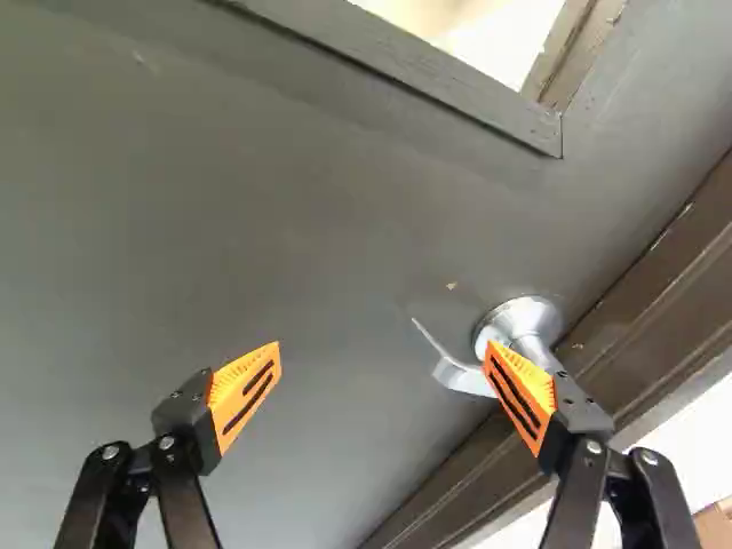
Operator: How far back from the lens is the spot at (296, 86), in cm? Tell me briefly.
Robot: The distance between the lens and the spot at (296, 86) is 14.7 cm.
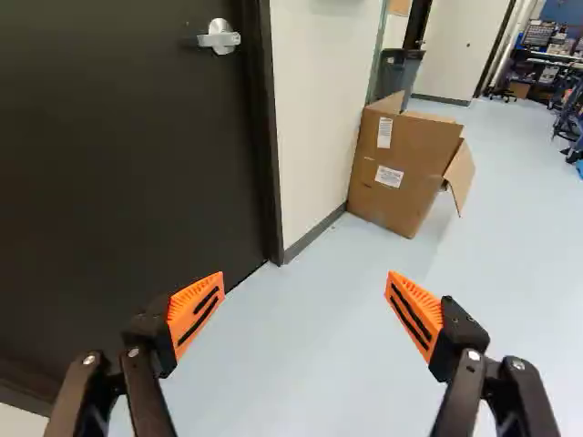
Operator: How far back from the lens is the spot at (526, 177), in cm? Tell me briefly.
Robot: The distance between the lens and the spot at (526, 177) is 195.8 cm.
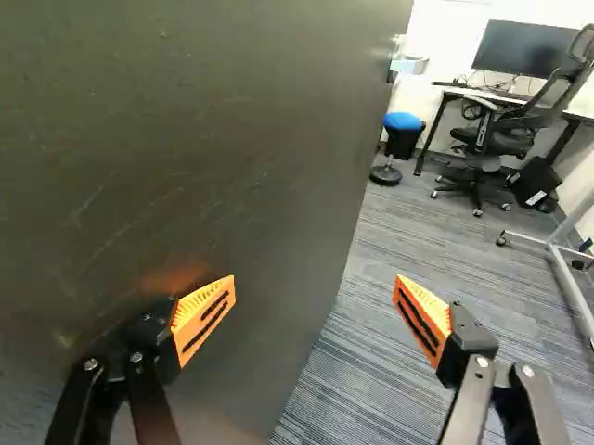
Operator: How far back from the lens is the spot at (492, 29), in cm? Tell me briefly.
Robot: The distance between the lens and the spot at (492, 29) is 172.6 cm.
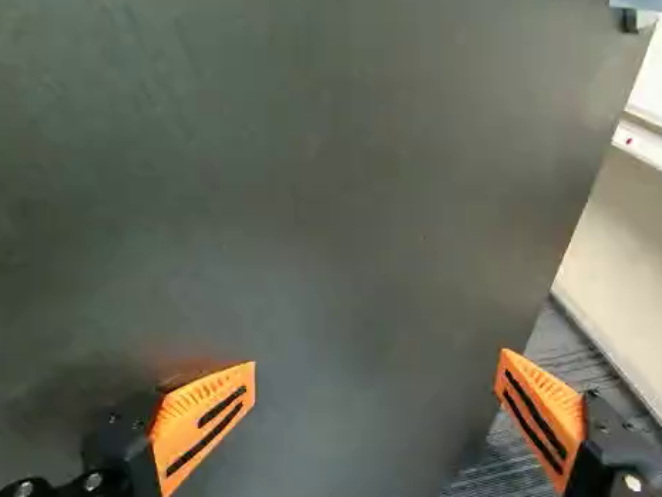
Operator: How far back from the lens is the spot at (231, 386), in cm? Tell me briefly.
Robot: The distance between the lens and the spot at (231, 386) is 16.1 cm.
